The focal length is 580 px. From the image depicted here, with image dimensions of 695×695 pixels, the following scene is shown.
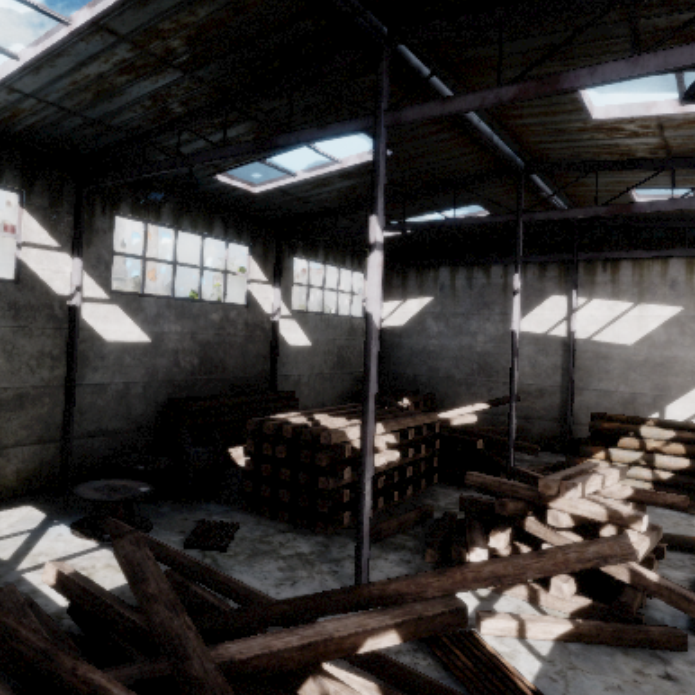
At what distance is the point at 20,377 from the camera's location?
11.9 m

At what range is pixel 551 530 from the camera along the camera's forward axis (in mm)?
9628

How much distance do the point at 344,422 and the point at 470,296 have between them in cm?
1299

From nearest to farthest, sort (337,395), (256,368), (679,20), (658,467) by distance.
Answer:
(679,20)
(658,467)
(256,368)
(337,395)

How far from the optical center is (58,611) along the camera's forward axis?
7.58 metres

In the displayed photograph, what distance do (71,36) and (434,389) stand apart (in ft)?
65.9

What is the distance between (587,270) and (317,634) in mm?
20260

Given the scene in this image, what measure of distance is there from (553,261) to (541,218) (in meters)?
8.02

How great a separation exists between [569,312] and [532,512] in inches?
568

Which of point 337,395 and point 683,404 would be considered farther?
point 337,395

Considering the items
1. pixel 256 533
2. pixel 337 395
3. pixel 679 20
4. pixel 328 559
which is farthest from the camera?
pixel 337 395

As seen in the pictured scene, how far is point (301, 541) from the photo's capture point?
1126 centimetres

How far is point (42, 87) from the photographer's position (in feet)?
30.9

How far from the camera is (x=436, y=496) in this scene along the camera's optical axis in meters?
15.5

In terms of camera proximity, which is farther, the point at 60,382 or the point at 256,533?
the point at 60,382

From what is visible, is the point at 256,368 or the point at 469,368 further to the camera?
the point at 469,368

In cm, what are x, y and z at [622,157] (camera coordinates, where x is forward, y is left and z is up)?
(1458, -634, 453)

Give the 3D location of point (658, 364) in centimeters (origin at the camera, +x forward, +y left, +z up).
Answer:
(2158, -1037, -51)

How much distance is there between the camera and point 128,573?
491cm

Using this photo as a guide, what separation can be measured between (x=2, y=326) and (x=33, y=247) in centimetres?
192

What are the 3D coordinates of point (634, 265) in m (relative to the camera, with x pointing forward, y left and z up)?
(21.91, -9.85, 2.95)

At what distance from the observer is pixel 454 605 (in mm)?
5774

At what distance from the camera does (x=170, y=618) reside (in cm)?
448
